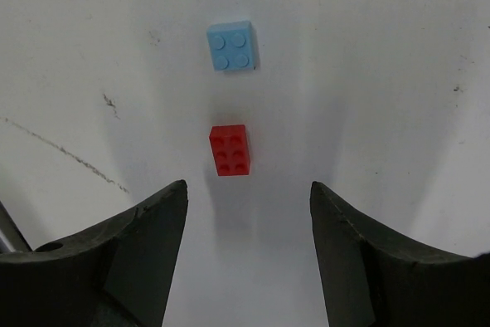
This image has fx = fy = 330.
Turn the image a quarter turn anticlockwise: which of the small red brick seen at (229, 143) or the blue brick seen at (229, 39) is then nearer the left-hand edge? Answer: the blue brick
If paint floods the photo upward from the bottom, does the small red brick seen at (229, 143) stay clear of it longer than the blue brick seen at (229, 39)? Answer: no
